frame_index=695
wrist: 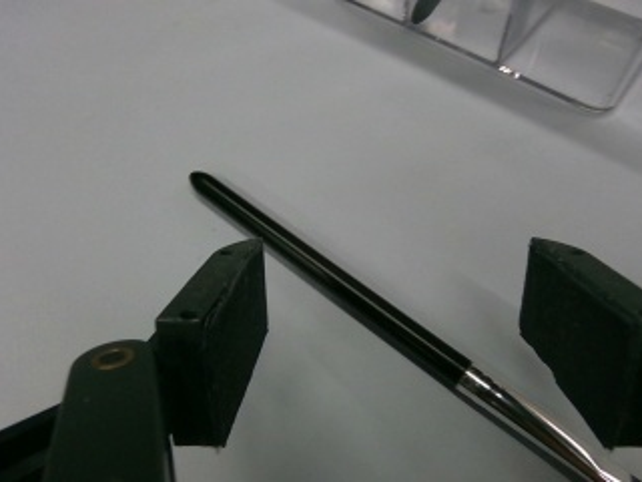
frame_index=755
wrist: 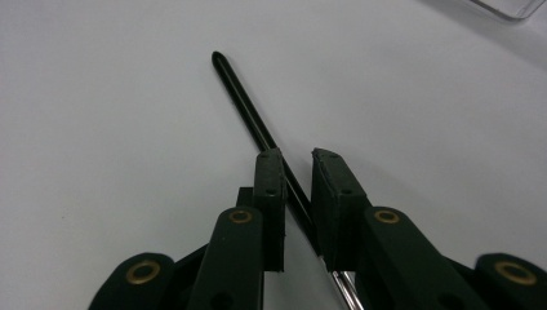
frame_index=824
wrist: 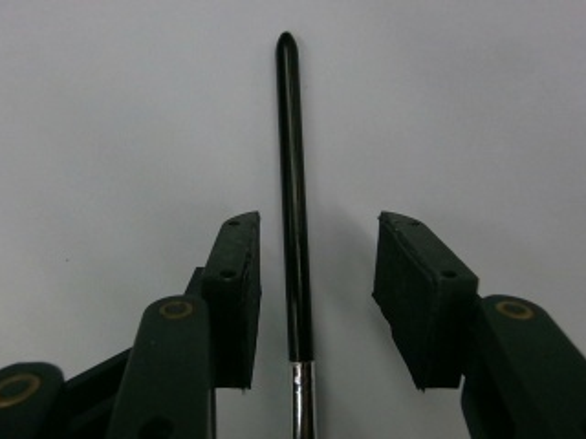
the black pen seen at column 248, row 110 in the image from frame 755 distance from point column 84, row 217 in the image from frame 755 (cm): 8.1
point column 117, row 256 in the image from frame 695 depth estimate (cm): 13.7
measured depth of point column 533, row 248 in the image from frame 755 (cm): 10.1
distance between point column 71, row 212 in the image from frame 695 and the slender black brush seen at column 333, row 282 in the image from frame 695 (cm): 9.1
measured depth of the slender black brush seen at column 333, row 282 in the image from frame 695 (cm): 12.1
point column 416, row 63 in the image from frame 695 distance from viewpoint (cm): 16.4
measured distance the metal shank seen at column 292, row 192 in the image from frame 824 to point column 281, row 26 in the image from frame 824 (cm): 5.7
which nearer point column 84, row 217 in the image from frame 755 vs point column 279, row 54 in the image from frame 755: point column 84, row 217 in the image from frame 755
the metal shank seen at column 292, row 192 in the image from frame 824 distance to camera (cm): 12.2
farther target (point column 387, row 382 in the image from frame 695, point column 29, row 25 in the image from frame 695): point column 29, row 25 in the image from frame 695
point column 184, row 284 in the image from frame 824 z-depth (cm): 12.4
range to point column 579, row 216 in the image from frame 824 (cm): 12.5
